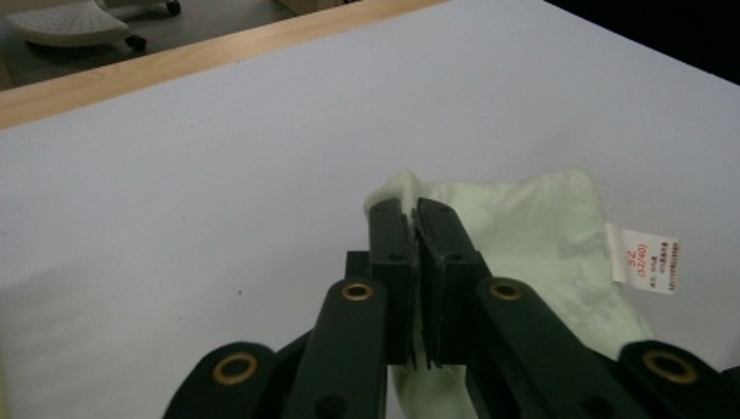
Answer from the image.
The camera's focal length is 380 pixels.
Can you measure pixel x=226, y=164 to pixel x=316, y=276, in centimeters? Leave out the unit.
11.3

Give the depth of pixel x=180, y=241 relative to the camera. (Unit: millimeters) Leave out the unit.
224

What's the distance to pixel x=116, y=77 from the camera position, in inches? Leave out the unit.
14.1

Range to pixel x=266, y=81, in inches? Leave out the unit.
13.3

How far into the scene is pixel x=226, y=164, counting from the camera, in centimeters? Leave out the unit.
26.7

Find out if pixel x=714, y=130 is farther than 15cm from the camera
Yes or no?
Yes.

